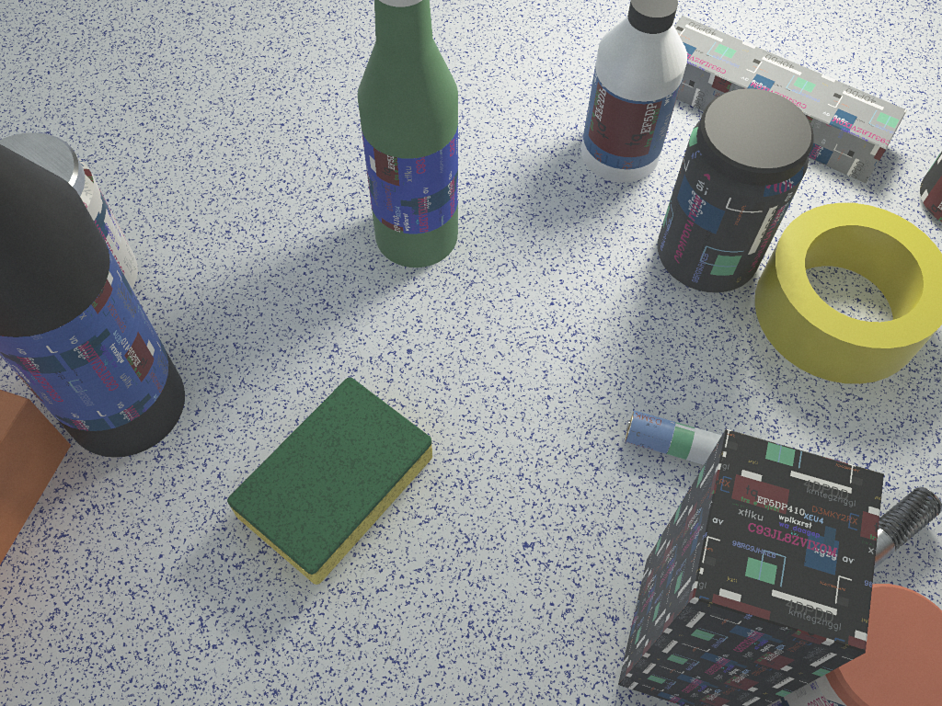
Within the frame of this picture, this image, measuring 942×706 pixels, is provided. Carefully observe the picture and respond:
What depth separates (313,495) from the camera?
0.541 meters

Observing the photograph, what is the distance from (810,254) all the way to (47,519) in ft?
1.725

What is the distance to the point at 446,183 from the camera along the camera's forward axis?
1.939 feet

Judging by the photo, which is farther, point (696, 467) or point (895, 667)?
point (696, 467)

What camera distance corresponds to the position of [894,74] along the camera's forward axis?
0.755 metres

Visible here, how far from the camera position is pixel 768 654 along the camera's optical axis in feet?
1.260

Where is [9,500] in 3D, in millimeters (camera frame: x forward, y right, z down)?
(537, -268, 86)

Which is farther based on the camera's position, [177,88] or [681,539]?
[177,88]

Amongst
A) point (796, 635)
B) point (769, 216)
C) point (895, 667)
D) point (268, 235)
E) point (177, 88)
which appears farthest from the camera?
point (177, 88)

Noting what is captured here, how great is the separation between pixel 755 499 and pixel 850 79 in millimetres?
509

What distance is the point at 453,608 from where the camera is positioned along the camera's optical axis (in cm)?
53.8

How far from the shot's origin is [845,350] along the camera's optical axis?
58.2 centimetres

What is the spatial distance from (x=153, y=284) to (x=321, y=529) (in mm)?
232

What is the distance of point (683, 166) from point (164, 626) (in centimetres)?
41.8

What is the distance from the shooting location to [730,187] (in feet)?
1.809

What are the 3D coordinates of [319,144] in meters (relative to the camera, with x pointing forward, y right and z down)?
(0.710, -0.116, -0.160)

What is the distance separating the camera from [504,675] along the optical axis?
1.707 feet
